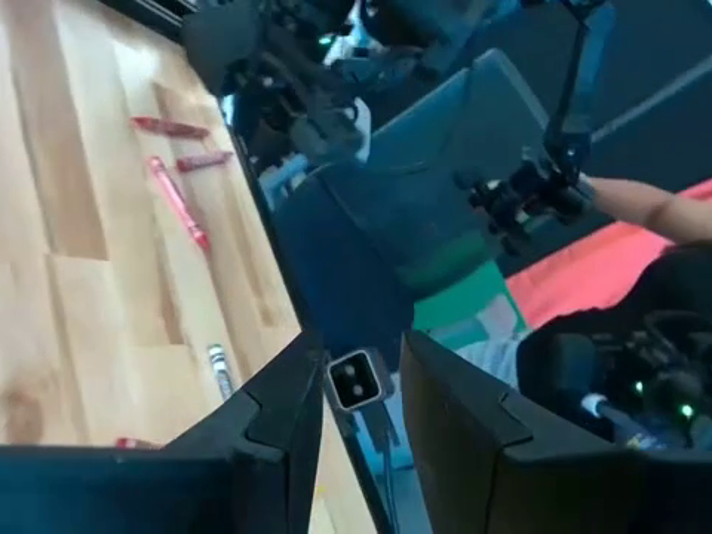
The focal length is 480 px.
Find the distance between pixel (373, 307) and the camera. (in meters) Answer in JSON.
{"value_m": 1.29}

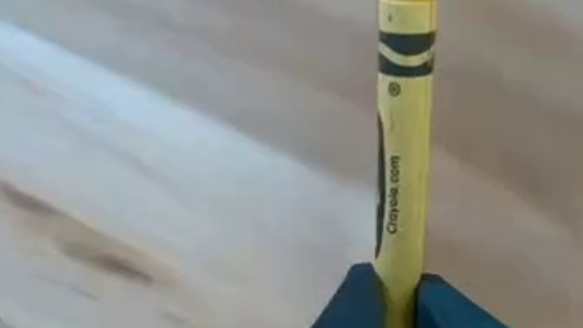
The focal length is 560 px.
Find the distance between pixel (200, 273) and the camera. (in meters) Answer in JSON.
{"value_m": 0.15}

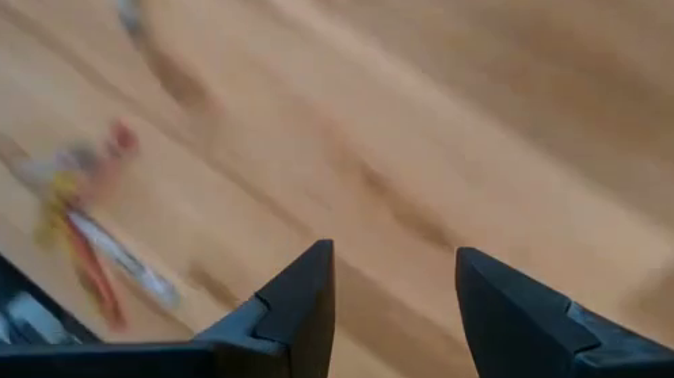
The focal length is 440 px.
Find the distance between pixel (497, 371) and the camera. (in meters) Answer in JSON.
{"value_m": 0.08}

